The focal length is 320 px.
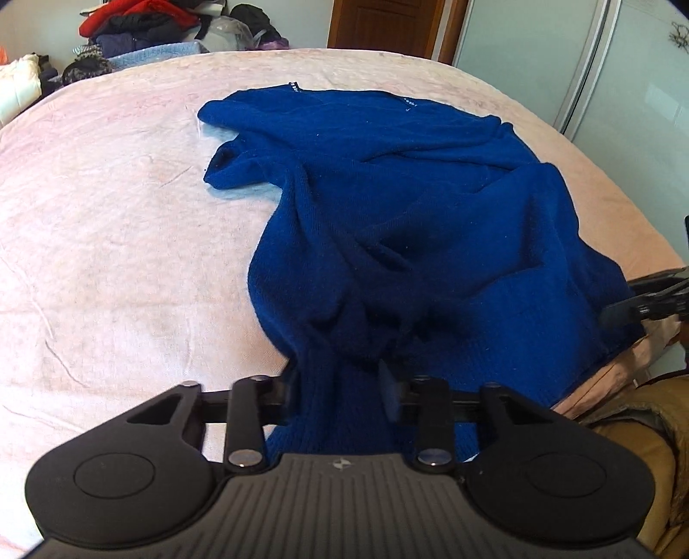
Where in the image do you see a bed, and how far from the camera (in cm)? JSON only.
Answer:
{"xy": [107, 224], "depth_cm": 19.8}

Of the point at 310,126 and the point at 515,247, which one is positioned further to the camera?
the point at 310,126

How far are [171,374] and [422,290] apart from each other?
0.458 feet

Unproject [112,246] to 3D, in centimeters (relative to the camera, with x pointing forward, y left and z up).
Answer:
(18.7, 16.3, 2.8)

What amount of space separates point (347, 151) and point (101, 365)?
9.99 inches

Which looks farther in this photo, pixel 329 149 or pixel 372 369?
pixel 329 149

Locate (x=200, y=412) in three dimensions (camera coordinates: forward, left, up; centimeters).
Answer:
(8.5, 4.2, -3.8)

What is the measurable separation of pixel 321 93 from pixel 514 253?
362 millimetres

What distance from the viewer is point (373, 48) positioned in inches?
81.66

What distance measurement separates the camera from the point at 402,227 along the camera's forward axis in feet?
0.682

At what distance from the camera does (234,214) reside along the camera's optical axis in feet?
0.733

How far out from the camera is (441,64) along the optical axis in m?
0.769

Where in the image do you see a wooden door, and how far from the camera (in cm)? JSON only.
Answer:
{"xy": [387, 21], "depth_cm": 189.8}

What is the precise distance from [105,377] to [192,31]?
2.083 m

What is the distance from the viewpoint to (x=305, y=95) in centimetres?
37.5

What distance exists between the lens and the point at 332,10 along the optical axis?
5.844 feet

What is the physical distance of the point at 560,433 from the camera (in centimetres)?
5.8

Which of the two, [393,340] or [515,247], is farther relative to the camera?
[515,247]

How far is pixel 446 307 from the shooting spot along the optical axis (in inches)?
6.50
